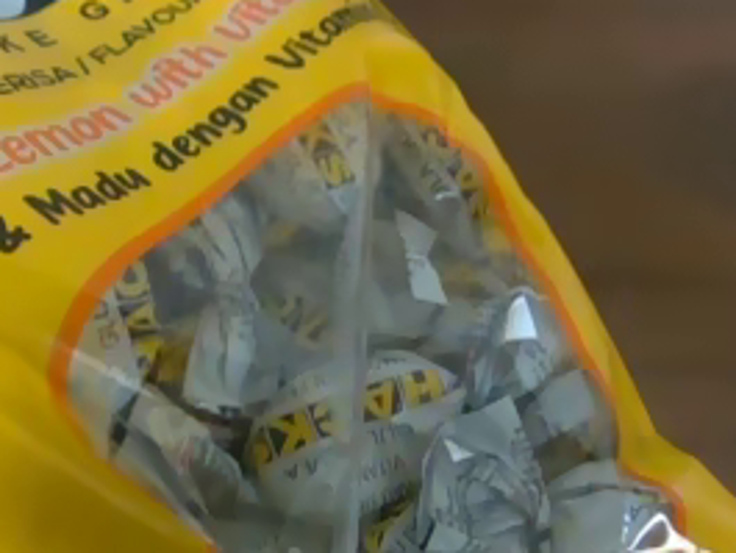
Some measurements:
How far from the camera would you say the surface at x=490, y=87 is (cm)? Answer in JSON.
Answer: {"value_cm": 21.6}
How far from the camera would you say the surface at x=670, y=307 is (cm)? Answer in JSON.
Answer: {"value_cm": 21.8}
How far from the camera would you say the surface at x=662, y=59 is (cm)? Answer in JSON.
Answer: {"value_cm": 22.6}
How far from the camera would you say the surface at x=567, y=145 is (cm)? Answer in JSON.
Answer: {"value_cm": 21.8}
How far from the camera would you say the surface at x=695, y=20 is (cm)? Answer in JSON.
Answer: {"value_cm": 22.9}
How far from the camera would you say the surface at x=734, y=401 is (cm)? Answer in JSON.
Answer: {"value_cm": 21.8}
